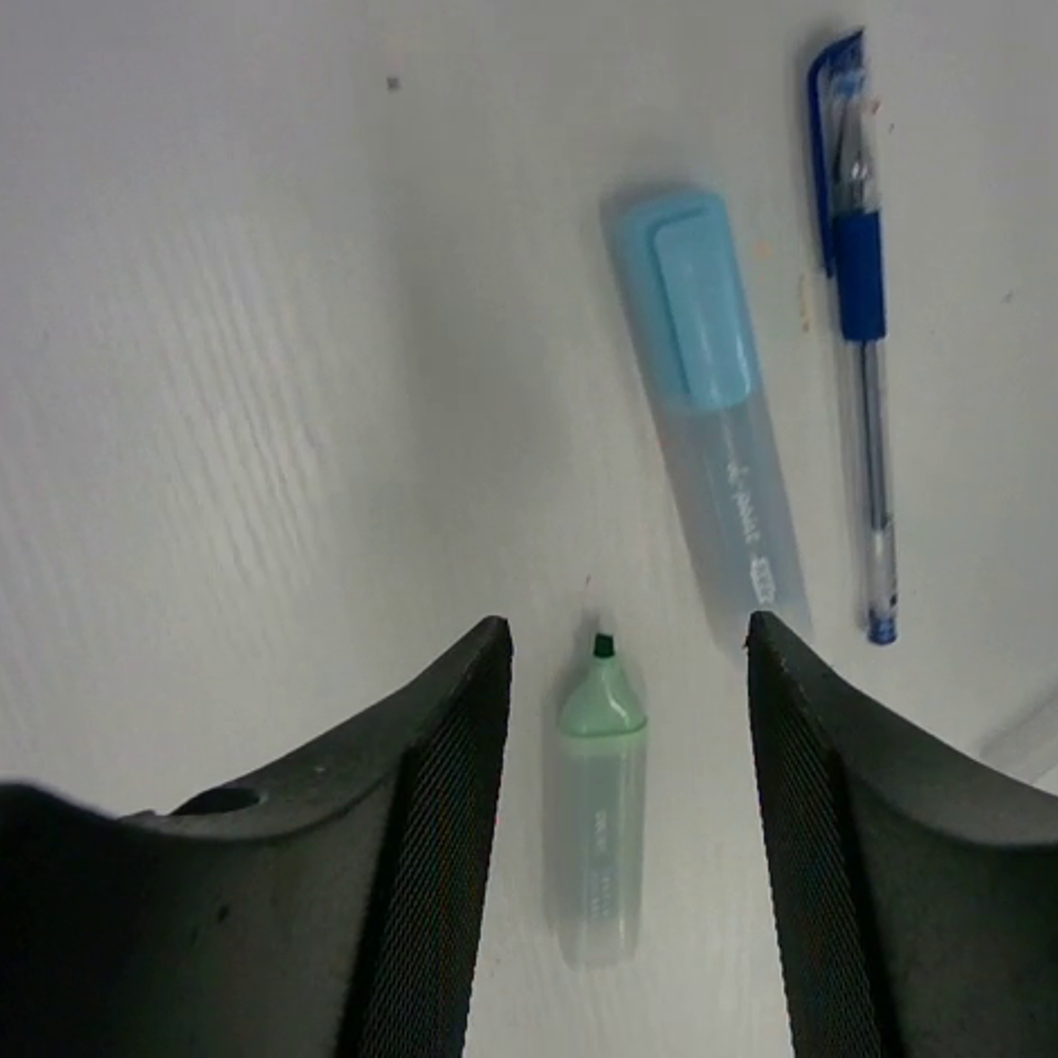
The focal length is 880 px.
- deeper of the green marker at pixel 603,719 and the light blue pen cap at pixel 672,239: green marker
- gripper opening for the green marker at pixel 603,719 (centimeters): 2
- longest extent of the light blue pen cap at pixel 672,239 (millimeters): 46
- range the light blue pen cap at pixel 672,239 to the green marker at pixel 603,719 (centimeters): 12
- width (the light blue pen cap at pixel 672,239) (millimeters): 24
